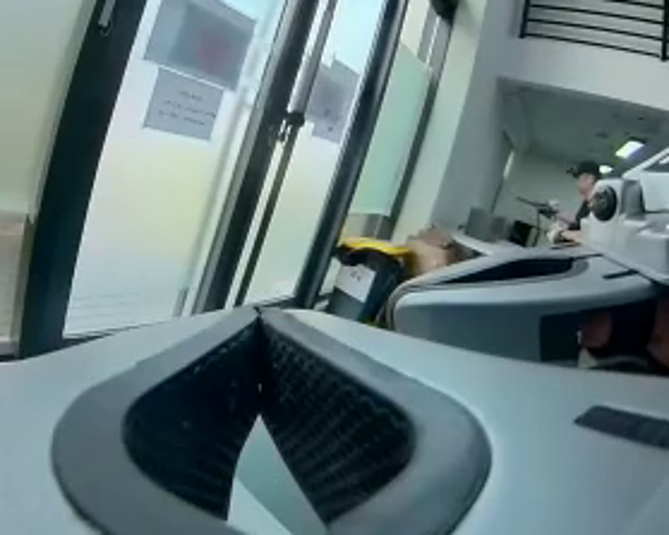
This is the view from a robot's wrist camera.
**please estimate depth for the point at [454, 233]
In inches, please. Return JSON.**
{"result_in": 107.2}

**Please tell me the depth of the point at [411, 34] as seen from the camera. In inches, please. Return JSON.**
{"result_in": 87.8}

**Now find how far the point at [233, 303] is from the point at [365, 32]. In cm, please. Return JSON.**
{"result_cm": 162.4}

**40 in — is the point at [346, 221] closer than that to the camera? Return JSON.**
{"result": false}

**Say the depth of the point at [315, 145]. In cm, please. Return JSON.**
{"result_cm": 179.2}

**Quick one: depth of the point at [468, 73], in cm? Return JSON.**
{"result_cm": 254.8}

